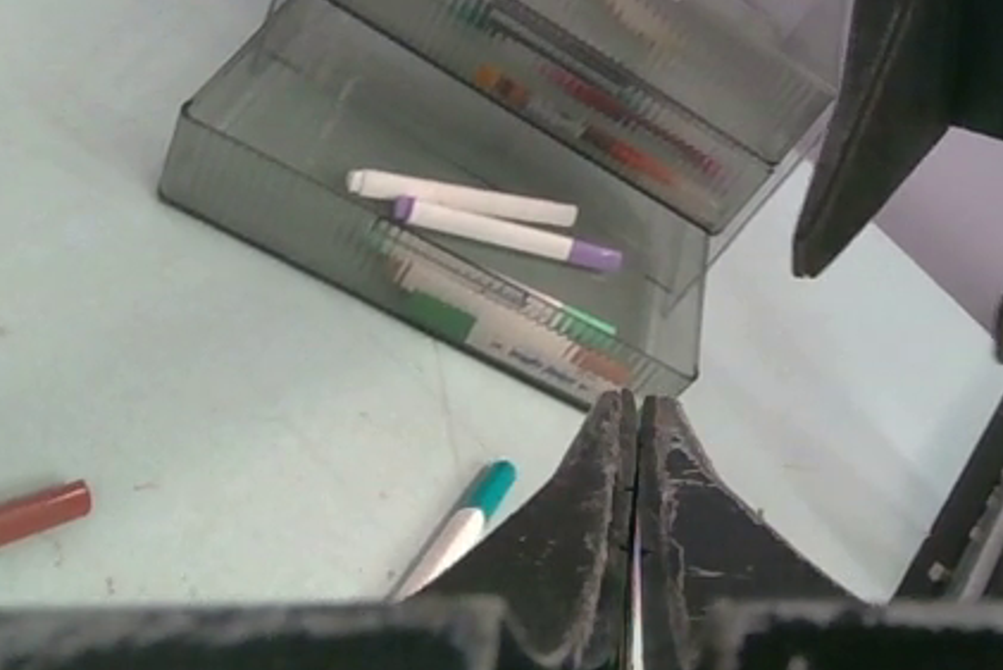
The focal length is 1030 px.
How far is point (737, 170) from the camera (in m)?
0.507
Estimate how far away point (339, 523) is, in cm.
37.8
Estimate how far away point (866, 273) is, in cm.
71.9
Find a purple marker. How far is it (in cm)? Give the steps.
Position in the image: (511, 232)
Endpoints: (395, 207), (621, 264)
Size in the image = sqrt((621 - 395)**2 + (264 - 207)**2) = 233 px
Physical size ~ 12.3 cm
Depth = focal length * physical size / size in the image = 1030 * 12.3 / 233 = 54.4 cm
